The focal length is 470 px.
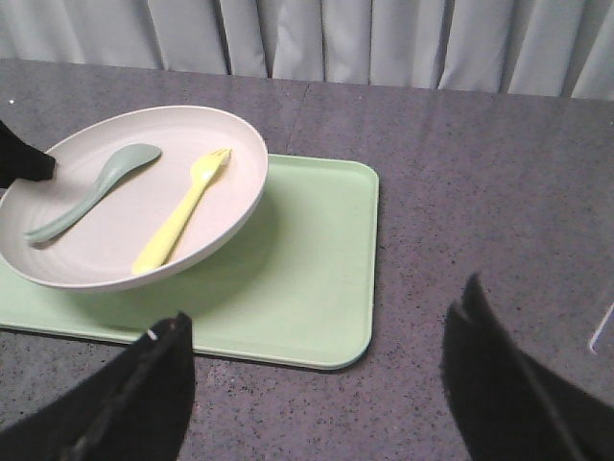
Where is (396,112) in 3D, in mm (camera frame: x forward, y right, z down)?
(658, 129, -148)

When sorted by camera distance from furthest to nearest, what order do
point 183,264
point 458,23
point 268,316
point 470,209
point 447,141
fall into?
point 458,23
point 447,141
point 470,209
point 268,316
point 183,264

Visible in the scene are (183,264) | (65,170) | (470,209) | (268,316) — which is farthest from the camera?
(470,209)

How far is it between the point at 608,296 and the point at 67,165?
50.7cm

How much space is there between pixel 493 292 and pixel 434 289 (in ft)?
0.166

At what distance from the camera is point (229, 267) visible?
42.2 cm

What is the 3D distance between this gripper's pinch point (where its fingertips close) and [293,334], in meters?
0.260

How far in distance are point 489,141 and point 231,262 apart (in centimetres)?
37.4

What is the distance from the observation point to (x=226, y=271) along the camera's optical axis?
418 millimetres

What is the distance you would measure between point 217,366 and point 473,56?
0.572 metres

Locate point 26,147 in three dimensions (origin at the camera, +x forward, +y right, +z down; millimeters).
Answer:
(420, -244, -63)

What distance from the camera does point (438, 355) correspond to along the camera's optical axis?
1.186 ft

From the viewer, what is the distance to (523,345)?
1.214 feet

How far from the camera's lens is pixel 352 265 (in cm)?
42.7

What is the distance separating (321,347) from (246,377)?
0.200 ft

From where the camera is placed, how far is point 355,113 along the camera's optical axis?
0.657 meters

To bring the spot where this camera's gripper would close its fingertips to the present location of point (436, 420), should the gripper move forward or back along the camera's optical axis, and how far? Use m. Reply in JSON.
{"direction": "forward", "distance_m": 0.207}

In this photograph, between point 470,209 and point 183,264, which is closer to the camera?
point 183,264

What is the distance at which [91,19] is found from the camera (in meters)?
0.736

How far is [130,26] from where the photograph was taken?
0.733 metres

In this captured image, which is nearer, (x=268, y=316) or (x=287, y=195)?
(x=268, y=316)

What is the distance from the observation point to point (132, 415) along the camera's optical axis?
8.3 cm

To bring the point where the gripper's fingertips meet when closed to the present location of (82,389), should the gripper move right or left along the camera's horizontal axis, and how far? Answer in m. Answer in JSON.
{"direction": "left", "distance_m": 0.041}

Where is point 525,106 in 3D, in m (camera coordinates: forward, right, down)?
(0.675, 0.314, -0.160)

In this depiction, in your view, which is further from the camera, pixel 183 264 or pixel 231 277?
pixel 231 277

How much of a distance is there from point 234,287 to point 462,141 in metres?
0.362

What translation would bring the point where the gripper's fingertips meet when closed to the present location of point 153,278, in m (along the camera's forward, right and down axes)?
(0.224, -0.111, 0.010)
